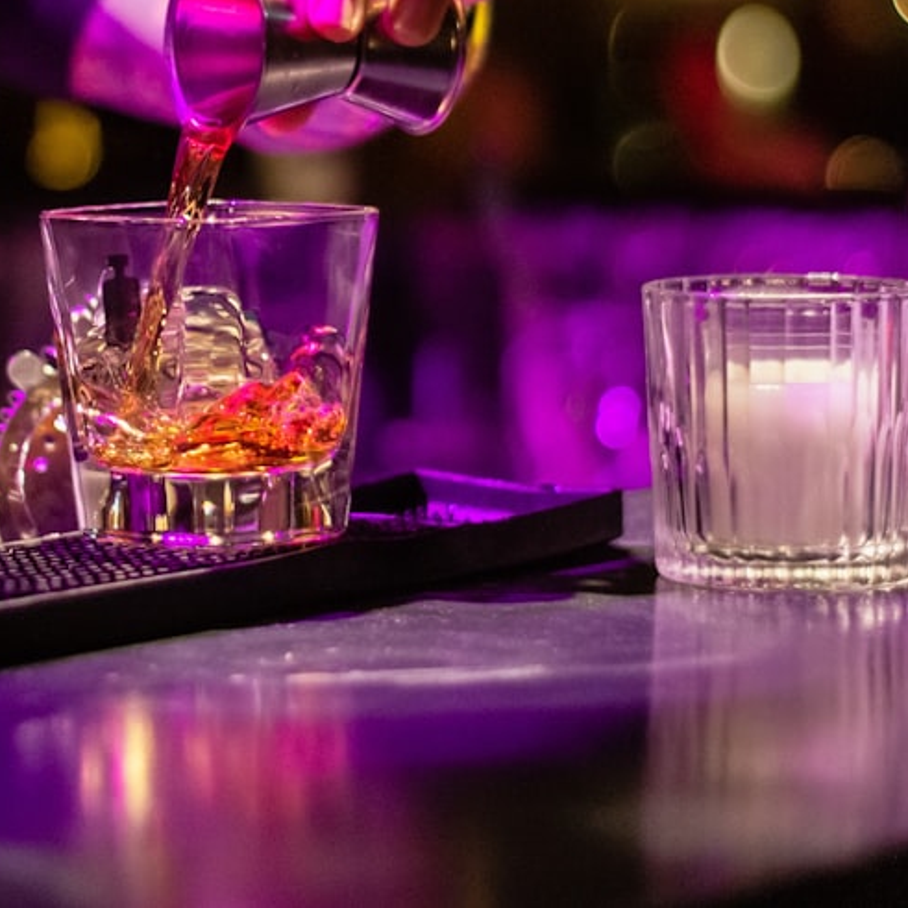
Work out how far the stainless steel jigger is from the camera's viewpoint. 981 millimeters
